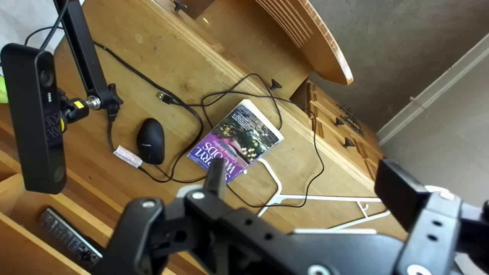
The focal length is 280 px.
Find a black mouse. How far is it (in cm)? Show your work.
Location: (151, 141)
Endpoints: (150, 118), (150, 164)
Apparent size = 164 - 118 = 46 px
Real size: about 9.6 cm
Depth = focal length * real size / apparent size = 280 * 9.6 / 46 = 58.4 cm
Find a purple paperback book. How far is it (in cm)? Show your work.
Location: (238, 141)
Endpoints: (216, 125), (253, 163)
Apparent size = sqrt((253 - 216)^2 + (163 - 125)^2) = 53 px
Real size: about 9.9 cm
Depth = focal length * real size / apparent size = 280 * 9.9 / 53 = 52.3 cm
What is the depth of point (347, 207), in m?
0.564
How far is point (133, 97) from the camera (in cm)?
53.8
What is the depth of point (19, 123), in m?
0.272
